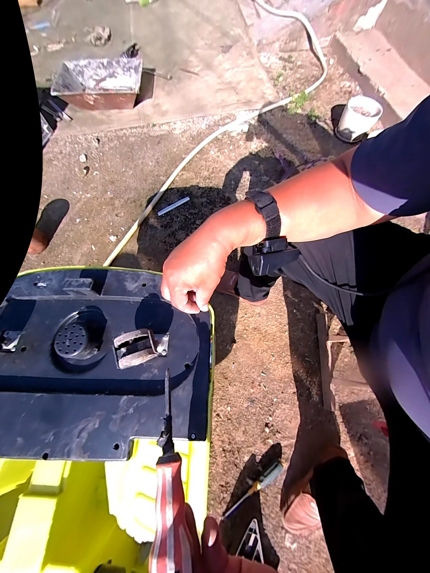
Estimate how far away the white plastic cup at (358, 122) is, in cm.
100.5
